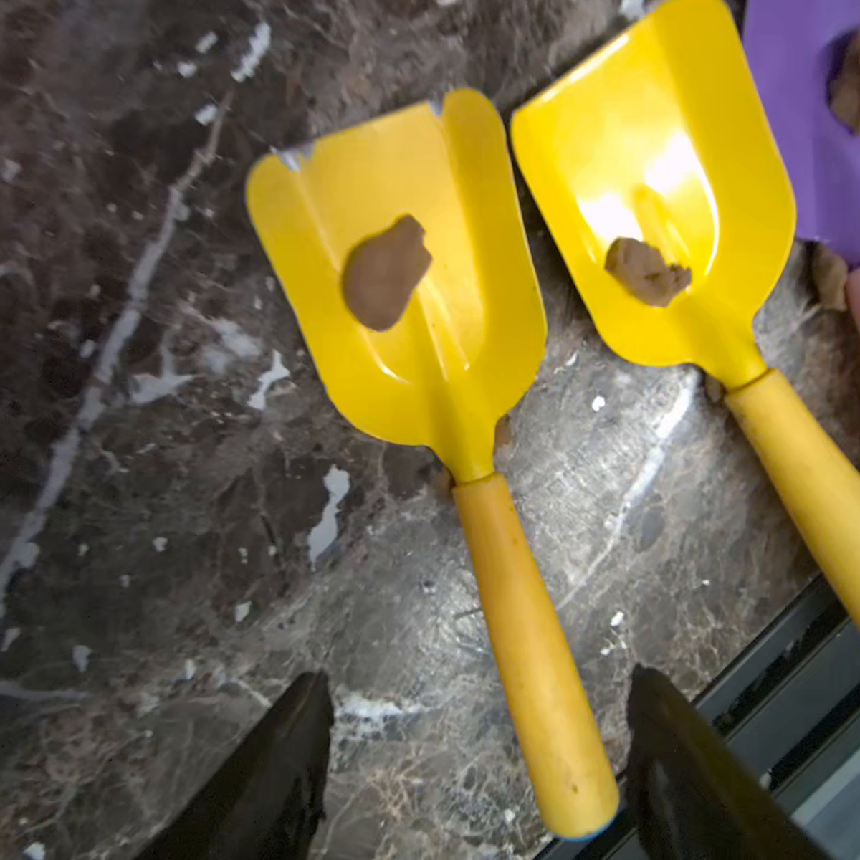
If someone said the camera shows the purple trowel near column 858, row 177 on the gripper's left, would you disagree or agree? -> Disagree.
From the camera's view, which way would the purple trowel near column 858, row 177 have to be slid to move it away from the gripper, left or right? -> Right.
